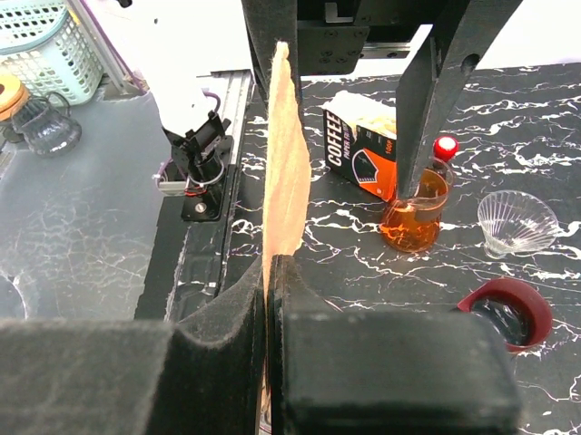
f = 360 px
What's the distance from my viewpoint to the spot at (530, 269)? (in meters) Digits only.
0.505

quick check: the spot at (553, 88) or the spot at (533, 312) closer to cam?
spot at (533, 312)

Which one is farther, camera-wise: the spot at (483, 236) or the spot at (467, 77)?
spot at (483, 236)

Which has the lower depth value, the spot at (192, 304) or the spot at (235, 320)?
spot at (235, 320)

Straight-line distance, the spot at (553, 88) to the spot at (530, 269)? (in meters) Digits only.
0.416

